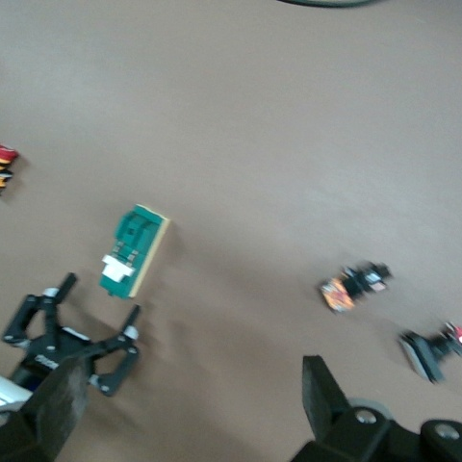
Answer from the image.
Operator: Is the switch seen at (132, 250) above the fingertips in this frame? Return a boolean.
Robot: true
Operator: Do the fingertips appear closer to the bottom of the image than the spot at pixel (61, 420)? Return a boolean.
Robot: false
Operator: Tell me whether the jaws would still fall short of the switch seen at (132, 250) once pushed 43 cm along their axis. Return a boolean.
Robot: false
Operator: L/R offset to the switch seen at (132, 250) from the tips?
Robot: 9.4 cm left
